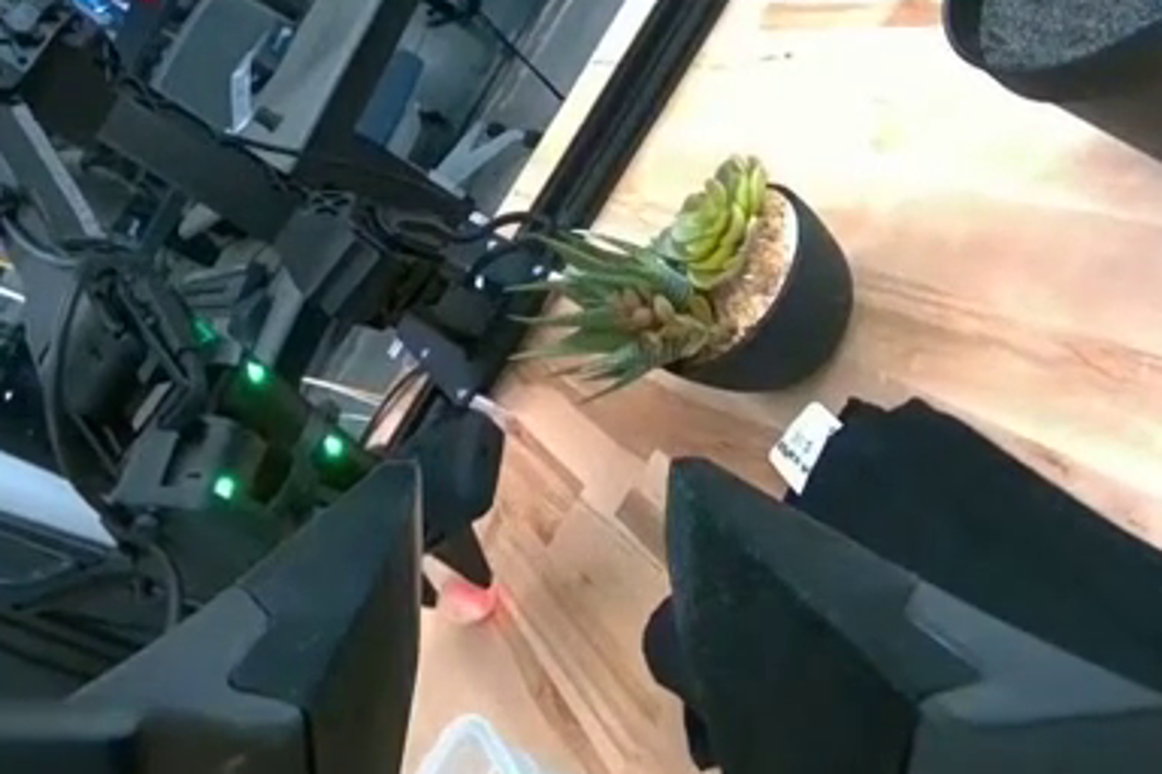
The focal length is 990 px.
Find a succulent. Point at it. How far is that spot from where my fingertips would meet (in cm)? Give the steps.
Where the fingertips would meet: pixel (559, 498), depth ≈ 10.9 cm
Succulent: pixel (703, 240), depth ≈ 45.9 cm
Forward = object depth - fingertip depth = 45.9 - 10.9 = 35.0 cm
Right of the fingertips ≈ 10.1 cm
Down from the fingertips ≈ -6.1 cm
Distance = √(forward² + right² + down²) = √(35.0² + 10.1² + (-6.1)²) = 36.9 cm
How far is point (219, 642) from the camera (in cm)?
6.6
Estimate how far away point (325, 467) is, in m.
0.505
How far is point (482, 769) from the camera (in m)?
0.418
